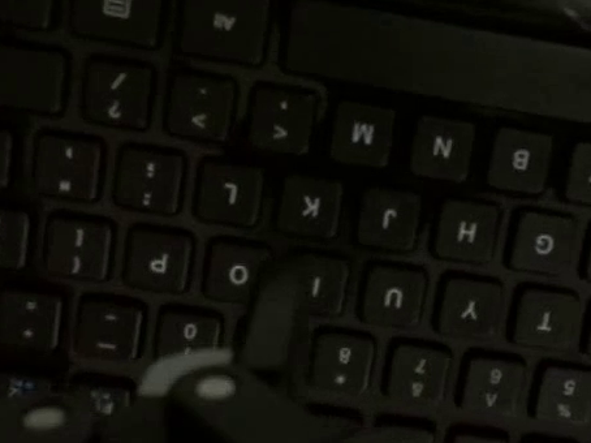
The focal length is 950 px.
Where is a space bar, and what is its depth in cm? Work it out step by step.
Pixel: (356, 46)
Endpoints: (515, 111), (527, 38)
Size in the image = sqrt((527 - 515)^2 + (111 - 38)^2) = 74 px
Actual size: about 1.7 cm
Distance = focal length * actual size / size in the image = 950 * 1.7 / 74 = 21.8 cm
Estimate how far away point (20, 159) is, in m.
0.22
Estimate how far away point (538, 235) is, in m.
0.23
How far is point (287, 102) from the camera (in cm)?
21.9
